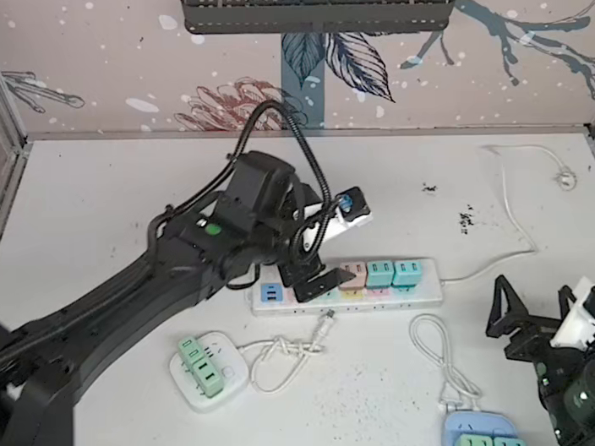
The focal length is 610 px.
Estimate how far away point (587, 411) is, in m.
0.633
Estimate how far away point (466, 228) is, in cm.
108.2
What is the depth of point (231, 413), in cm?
88.2
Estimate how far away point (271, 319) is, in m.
0.967
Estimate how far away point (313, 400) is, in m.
0.888
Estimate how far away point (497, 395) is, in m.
0.883
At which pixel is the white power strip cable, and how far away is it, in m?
(499, 229), 1.083 m
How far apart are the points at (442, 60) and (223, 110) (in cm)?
43.6
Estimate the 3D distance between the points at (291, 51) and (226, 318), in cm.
50.1
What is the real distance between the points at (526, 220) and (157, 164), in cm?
69.4
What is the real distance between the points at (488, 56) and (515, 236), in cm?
33.8
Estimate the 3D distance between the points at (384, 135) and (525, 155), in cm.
27.4
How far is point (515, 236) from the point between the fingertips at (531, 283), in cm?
27.4
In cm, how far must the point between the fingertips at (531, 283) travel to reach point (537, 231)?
29.3
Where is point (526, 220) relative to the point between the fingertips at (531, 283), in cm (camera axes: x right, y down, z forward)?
10.5, -6.9, 27.5
